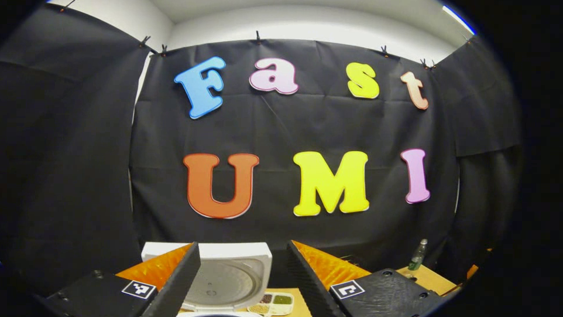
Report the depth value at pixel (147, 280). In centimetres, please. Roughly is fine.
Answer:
Roughly 6 centimeters.
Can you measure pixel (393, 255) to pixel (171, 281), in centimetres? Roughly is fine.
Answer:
About 103 centimeters.
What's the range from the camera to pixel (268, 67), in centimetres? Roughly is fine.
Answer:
81 centimeters or so.
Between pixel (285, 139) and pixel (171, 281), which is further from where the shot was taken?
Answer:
It's pixel (285, 139).
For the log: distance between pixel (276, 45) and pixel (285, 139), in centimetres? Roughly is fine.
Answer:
Looks like 59 centimeters.
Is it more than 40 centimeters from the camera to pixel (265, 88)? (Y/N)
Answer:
Y
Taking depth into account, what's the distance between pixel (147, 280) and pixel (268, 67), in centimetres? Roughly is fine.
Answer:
Roughly 95 centimeters in a straight line.
